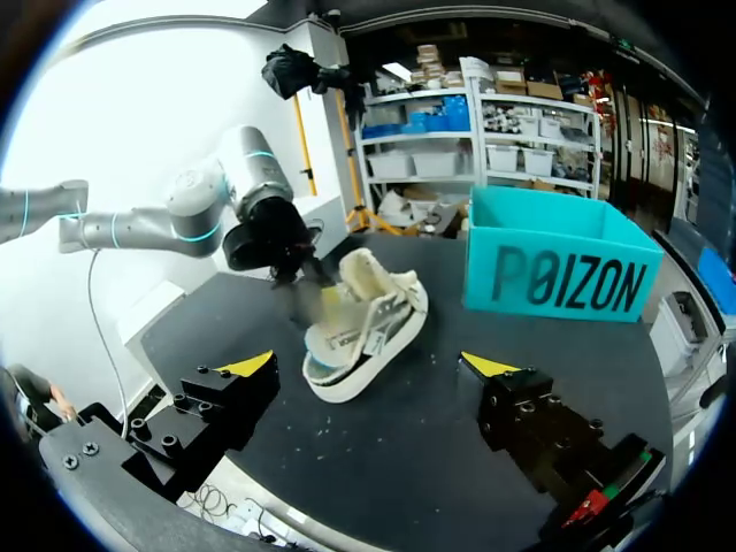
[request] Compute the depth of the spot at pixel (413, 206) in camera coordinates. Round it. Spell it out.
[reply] two hundred forty-six centimetres
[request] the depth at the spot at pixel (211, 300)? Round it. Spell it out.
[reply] fifty-seven centimetres
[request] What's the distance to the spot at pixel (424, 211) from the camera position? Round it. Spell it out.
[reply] two hundred forty centimetres
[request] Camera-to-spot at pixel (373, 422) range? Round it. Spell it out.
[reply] twenty-six centimetres
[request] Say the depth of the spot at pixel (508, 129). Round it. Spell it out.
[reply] one hundred fifty-seven centimetres
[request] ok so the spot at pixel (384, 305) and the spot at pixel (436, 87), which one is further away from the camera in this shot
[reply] the spot at pixel (436, 87)
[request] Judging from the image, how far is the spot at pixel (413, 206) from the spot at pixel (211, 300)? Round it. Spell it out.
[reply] two hundred twenty-three centimetres
